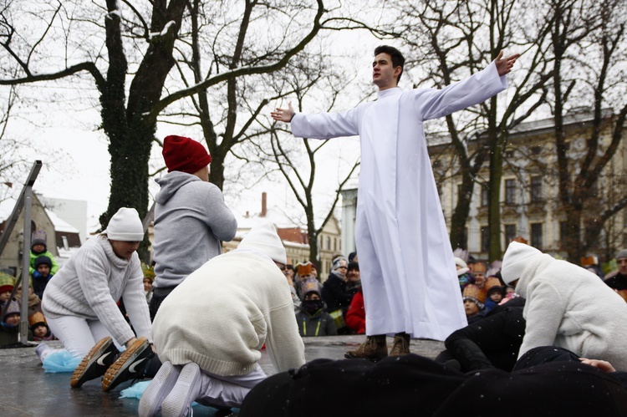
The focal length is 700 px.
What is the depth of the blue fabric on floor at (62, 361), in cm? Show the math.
Endpoints: (43, 360), (81, 360)
True size ≈ 27.8 cm
Apparent size = 81 - 43 = 38 px
Distance from the camera = focal length · true size / apparent size = 700 · 27.8 / 38 = 512.1 cm
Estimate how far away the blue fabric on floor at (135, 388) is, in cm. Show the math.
Endpoints: (119, 398), (151, 381)
True size ≈ 20.1 cm
Apparent size = √((151 - 119)² + (398 - 381)²) = 36 px
Distance from the camera = focal length · true size / apparent size = 700 · 20.1 / 36 = 390.8 cm
